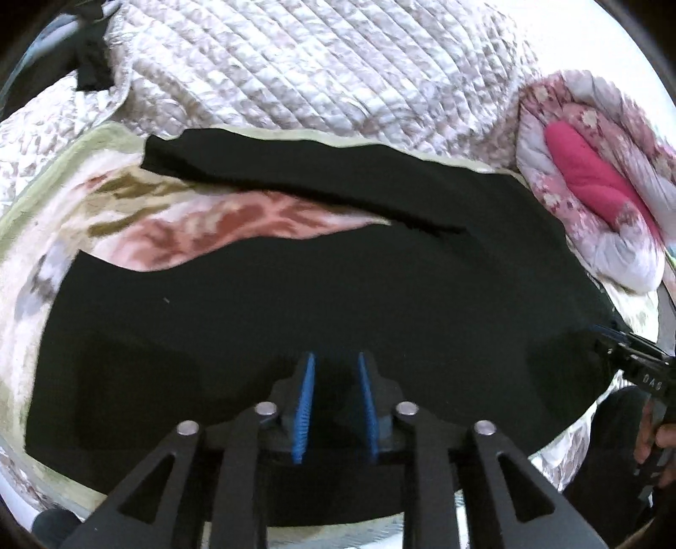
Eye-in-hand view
Of the spot at (214, 203) and the spot at (355, 163), the more distant from the viewpoint is the spot at (355, 163).
The spot at (202, 254) has a depth from the camera of 18.4 cm.
Measured in 3D, the distance from the spot at (379, 254) to the spot at (188, 231) is 16.8 cm.
The estimated distance from the spot at (461, 85) to the spot at (202, 254) is 52.4 cm.
Judging by eye, the spot at (461, 85) is 33.6 cm from the camera.
The spot at (188, 231) lies at roughly 20.4 cm from the camera.
